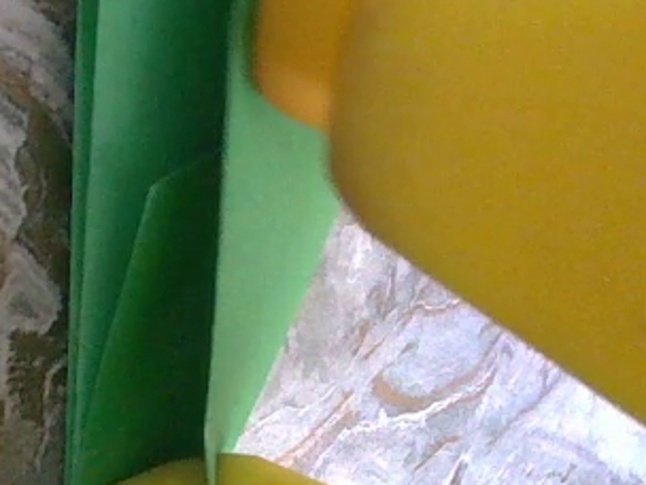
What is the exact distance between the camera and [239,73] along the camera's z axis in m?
0.067

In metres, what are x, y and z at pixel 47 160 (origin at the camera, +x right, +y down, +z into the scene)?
(-0.024, -0.007, 0.069)

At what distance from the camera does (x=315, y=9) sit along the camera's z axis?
6.2 centimetres

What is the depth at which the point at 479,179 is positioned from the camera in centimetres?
4.8

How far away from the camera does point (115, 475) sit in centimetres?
8.3

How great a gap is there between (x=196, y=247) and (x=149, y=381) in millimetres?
14

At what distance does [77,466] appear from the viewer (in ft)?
0.258

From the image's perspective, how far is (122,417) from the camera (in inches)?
3.21

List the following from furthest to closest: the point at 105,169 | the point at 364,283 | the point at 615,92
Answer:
the point at 364,283, the point at 105,169, the point at 615,92

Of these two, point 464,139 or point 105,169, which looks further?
point 105,169

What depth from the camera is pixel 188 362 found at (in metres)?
0.087

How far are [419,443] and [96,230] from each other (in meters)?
0.094

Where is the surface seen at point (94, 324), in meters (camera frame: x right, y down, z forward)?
(-0.021, 0.008, 0.076)

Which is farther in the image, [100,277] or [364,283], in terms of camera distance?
[364,283]

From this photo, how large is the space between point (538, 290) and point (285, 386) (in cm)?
6.5

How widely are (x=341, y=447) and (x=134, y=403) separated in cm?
5.2

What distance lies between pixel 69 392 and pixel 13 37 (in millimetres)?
34

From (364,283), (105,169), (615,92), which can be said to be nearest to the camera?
(615,92)

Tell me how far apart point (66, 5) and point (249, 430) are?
0.194 ft

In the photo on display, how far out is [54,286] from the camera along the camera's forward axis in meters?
0.073

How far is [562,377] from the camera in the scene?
0.724ft

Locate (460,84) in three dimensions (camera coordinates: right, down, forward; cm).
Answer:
(0.7, -0.9, 4.6)

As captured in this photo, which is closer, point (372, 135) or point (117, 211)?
point (372, 135)
